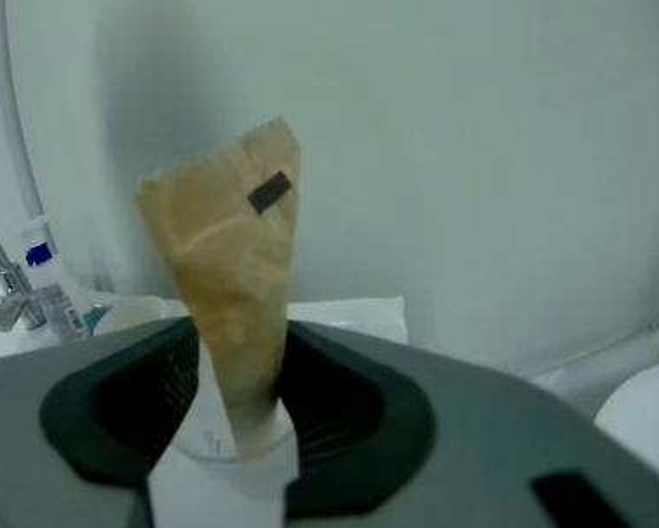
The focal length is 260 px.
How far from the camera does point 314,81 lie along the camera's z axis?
0.28 metres

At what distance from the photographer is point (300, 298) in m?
0.43

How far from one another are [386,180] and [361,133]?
2.69 inches

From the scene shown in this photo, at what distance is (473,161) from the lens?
0.32m

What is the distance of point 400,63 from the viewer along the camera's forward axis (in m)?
0.26

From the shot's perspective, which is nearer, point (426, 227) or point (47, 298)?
point (47, 298)

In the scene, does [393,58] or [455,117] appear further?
[455,117]

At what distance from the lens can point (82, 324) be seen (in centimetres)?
22.4

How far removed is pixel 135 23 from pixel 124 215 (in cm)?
34.4

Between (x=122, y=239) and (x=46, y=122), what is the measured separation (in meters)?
0.33

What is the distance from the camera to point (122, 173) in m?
0.34

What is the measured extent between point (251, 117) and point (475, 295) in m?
0.42

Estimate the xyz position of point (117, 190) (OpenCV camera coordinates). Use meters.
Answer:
(-0.377, -0.117, 0.360)

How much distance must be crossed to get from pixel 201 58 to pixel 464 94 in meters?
0.35

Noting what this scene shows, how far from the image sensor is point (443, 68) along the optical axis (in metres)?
0.27

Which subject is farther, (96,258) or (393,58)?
(96,258)

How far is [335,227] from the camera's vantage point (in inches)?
14.69

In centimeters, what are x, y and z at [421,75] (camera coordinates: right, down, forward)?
(12.4, -21.5, 27.2)

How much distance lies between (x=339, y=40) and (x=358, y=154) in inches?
5.67

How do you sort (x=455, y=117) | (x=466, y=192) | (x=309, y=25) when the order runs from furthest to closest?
(x=466, y=192) > (x=455, y=117) > (x=309, y=25)

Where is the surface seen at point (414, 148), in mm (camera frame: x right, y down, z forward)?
(112, -138, 317)

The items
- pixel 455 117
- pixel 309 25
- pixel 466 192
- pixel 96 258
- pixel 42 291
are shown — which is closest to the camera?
pixel 42 291

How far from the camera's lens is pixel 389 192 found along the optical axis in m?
0.35
